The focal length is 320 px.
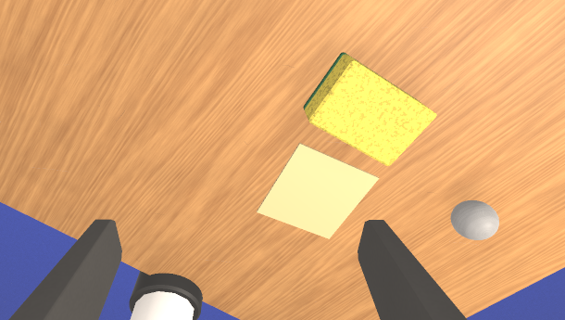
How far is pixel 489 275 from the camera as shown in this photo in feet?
1.394

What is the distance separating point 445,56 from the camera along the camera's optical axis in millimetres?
275

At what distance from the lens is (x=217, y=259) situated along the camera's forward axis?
1.214ft

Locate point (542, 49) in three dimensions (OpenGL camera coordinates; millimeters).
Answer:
(206, 89, -281)

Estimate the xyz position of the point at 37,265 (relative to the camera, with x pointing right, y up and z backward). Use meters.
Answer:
(-1.186, -0.510, -1.392)

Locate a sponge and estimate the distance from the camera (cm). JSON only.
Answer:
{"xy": [366, 110], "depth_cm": 25.6}

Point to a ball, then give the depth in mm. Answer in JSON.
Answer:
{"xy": [474, 220], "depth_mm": 328}

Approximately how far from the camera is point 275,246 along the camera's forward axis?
36.7 centimetres

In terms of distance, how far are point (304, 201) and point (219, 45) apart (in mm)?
176

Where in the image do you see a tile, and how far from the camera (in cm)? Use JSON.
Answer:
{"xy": [316, 191], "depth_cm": 32.9}

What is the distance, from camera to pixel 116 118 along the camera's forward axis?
268 millimetres

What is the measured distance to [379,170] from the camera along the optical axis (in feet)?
1.072

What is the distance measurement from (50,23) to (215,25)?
12.8 cm

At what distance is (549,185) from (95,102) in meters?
0.450

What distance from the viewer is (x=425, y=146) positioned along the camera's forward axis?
318 millimetres

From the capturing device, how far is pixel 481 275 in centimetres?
42.5
